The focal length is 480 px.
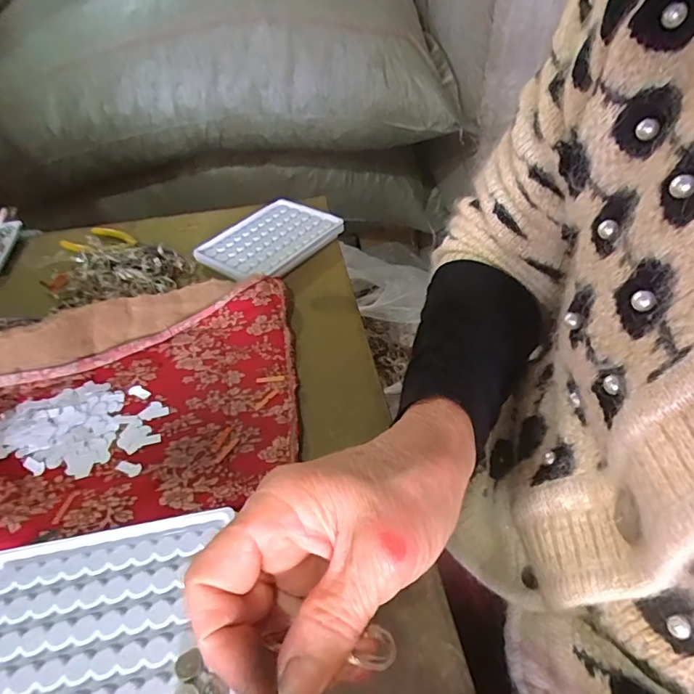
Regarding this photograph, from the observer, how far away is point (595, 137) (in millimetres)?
207

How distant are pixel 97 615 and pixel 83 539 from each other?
0.136 ft

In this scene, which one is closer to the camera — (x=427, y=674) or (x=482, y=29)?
(x=427, y=674)

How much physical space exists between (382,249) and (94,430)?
4.656 feet

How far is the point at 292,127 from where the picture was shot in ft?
3.66

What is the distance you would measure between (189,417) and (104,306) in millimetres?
114

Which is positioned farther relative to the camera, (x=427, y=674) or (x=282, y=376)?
(x=282, y=376)

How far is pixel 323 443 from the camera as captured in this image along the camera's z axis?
1.084 ft

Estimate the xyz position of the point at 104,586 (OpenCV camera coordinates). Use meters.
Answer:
(-0.120, 0.118, 0.239)

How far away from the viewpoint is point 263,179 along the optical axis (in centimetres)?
130.1

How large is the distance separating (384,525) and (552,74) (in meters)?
0.24

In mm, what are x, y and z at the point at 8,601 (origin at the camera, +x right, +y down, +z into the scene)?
(-165, 124, 236)

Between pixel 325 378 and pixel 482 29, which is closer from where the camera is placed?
pixel 325 378

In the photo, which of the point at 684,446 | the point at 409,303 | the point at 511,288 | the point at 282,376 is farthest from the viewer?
the point at 409,303

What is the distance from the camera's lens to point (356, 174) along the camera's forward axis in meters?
1.38

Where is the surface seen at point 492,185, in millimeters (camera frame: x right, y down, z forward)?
(90, -100, 300)

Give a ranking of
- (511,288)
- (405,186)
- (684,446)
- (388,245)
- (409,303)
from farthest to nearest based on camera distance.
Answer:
(388,245) → (405,186) → (409,303) → (511,288) → (684,446)

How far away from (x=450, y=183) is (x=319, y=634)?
4.723 feet

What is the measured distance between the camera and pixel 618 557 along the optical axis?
0.19 m

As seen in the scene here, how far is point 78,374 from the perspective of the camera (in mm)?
366

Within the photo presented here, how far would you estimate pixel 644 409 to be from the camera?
6.56 inches

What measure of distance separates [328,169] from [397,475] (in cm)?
127.6

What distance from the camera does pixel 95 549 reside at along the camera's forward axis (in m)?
0.25
